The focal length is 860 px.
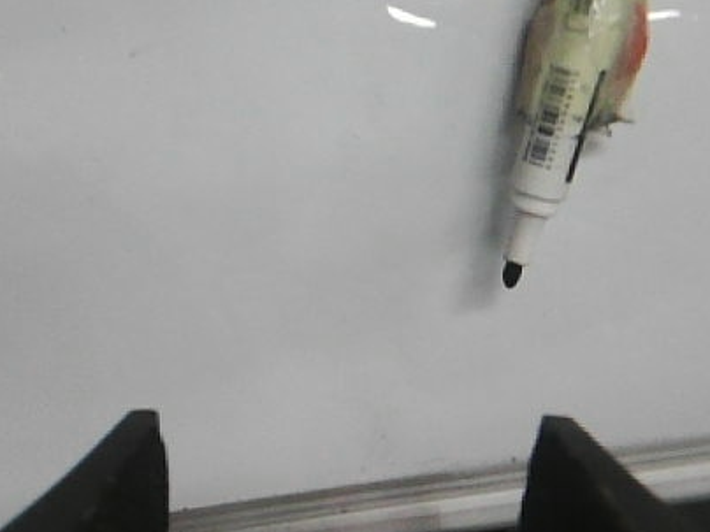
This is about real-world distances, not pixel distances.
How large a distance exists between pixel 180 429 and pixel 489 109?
12.8 centimetres

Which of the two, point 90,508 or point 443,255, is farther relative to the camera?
point 443,255

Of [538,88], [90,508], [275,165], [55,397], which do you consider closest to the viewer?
[90,508]

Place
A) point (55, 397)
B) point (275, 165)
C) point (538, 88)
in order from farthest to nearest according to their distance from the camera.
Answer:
point (55, 397), point (275, 165), point (538, 88)

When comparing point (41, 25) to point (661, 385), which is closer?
point (41, 25)

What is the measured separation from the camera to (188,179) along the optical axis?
0.232 meters

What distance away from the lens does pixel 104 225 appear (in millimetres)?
235

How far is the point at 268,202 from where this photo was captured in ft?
0.770

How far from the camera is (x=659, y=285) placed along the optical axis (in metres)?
0.247

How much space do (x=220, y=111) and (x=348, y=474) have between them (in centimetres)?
11.7

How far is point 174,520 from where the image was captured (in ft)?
0.882

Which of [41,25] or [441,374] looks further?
[441,374]

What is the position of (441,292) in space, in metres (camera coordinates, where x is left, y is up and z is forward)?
(-0.025, -0.007, 0.245)

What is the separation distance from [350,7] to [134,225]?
0.082m

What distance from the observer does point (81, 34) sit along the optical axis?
0.219 m

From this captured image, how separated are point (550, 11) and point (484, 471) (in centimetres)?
13.9

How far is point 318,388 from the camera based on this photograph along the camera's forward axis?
25.4cm

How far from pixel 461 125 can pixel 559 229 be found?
0.041 metres

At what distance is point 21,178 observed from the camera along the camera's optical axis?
0.230 metres

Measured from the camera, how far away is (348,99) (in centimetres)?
22.6

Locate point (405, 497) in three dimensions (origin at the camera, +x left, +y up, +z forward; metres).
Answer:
(-0.015, -0.071, 0.268)

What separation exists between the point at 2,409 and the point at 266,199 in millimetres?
99

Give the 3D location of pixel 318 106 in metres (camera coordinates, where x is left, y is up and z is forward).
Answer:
(0.009, 0.042, 0.226)
